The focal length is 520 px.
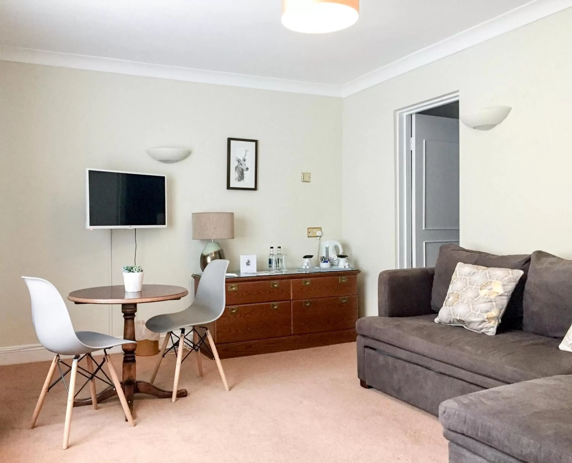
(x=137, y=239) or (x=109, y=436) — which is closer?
(x=109, y=436)

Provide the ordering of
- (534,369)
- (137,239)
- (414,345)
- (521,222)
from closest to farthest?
(534,369) → (414,345) → (521,222) → (137,239)

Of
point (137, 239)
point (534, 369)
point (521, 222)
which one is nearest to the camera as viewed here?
point (534, 369)

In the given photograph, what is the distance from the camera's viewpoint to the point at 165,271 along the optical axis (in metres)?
4.64

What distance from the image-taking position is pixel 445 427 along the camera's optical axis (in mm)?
2027

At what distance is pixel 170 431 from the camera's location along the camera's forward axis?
276 cm

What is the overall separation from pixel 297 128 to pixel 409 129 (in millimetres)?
1110

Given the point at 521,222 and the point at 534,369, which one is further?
the point at 521,222

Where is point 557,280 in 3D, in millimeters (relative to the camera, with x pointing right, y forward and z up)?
(1437, 2771, -259)

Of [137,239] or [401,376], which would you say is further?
[137,239]

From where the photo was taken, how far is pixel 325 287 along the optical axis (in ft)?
15.5

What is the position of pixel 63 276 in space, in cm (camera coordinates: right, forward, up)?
(-183, 429, -37)

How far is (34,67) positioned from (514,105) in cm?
367

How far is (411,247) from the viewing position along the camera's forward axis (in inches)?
189

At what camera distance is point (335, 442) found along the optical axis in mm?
2619

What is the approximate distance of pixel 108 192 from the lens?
4.09 metres

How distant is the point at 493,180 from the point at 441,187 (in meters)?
1.15

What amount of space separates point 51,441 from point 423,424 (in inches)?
76.2

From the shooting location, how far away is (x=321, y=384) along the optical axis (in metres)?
3.56

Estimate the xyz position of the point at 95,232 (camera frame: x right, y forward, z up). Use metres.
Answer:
(-1.60, 4.39, -0.01)

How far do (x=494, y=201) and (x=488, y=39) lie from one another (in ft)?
3.83

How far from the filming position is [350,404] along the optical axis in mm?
3150

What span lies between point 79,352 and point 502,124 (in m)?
3.10
